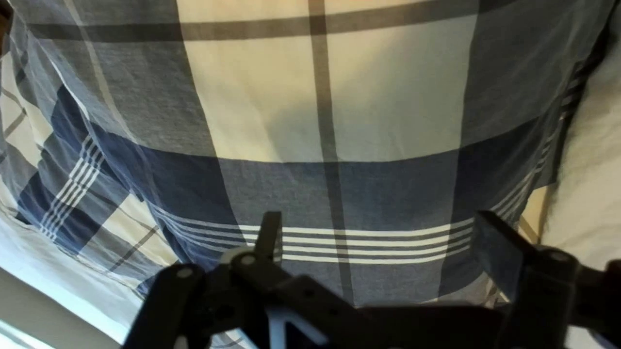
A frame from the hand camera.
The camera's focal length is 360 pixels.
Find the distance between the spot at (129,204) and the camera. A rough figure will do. 65 cm
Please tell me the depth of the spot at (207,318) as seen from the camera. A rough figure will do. 11 cm
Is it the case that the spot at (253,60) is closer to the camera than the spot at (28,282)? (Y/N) Y
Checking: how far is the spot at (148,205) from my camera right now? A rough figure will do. 33 cm
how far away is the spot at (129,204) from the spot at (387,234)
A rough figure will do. 56 cm
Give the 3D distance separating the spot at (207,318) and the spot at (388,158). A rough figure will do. 13 cm
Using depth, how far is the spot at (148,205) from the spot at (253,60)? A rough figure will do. 21 cm
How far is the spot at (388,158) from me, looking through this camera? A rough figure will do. 21 cm
